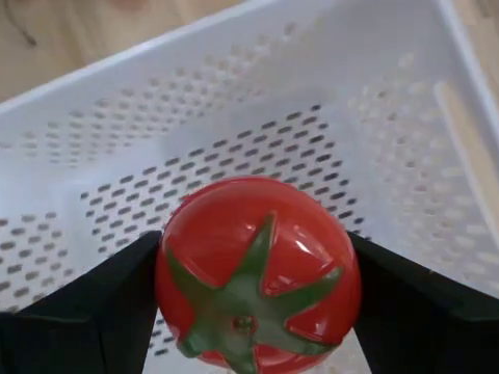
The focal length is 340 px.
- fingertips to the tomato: 1.3 inches
